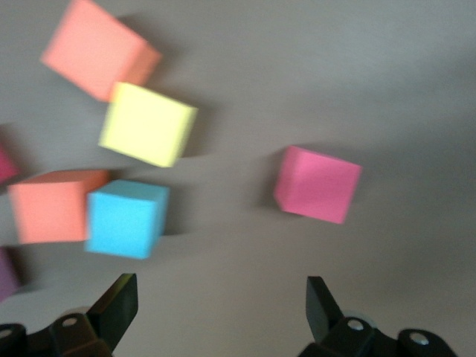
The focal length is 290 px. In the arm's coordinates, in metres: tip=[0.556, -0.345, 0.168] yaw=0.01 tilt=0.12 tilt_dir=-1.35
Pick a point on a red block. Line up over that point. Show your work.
Red block: at (317, 184)
Going straight down, the gripper lands at: (227, 204)
Error right in the picture ≈ 0.087 m
Error up in the picture ≈ 0.035 m
Picture right, in the arm's axes = (cos(yaw), sin(yaw)) = (cos(0.01), sin(0.01)) = (1.000, 0.010)
Picture up, in the arm's axes = (-sin(yaw), cos(yaw)) = (-0.010, 1.000)
Move = error right × picture right + error up × picture up = 0.087 × (1.000, 0.010) + 0.035 × (-0.010, 1.000) = (0.087, 0.036) m
New position = tip + move = (0.556, -0.345) + (0.087, 0.036) = (0.643, -0.309) m
Distance to move = √(0.087² + 0.036²) = 0.094 m
Lined up before moving (within 0.02 m)? 0.094 ≥ 0.02, so no
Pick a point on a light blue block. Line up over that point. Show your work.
Light blue block: at (126, 218)
Going straight down, the gripper lands at: (227, 204)
Error right in the picture ≈ -0.097 m
Error up in the picture ≈ 0.006 m, ignoring height (the point only appears below the landing spot because of the viewpoint)
Picture right, in the arm's axes = (cos(yaw), sin(yaw)) = (cos(0.01), sin(0.01)) = (1.000, 0.010)
Picture up, in the arm's axes = (-sin(yaw), cos(yaw)) = (-0.010, 1.000)
Move = error right × picture right + error up × picture up = -0.097 × (1.000, 0.010) + 0.006 × (-0.010, 1.000) = (-0.097, 0.005) m
New position = tip + move = (0.556, -0.345) + (-0.097, 0.005) = (0.459, -0.340) m
Distance to move = √((-0.097)² + 0.005²) = 0.097 m
Lined up before moving (within 0.02 m)? 0.097 ≥ 0.02, so no
